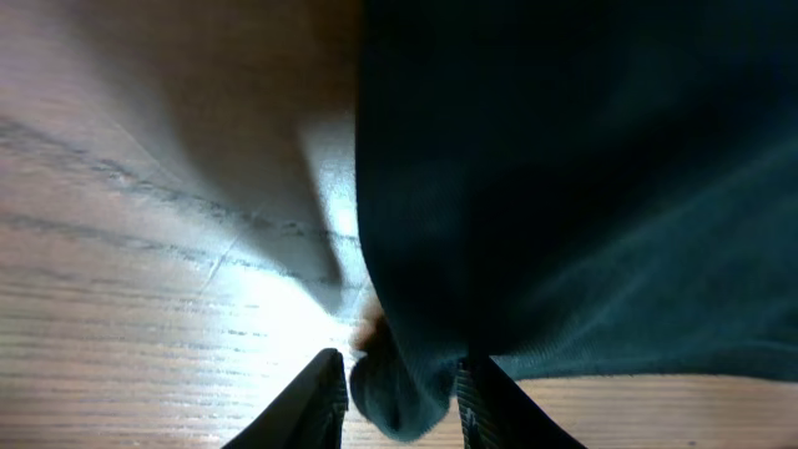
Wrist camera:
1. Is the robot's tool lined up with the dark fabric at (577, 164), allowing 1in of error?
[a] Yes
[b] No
[b] No
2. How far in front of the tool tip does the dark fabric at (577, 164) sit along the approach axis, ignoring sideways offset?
0.3in
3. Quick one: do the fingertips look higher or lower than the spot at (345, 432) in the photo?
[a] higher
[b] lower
[a] higher
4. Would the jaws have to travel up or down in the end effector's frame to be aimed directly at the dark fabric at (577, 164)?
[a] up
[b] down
[a] up
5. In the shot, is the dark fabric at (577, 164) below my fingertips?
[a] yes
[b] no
[b] no
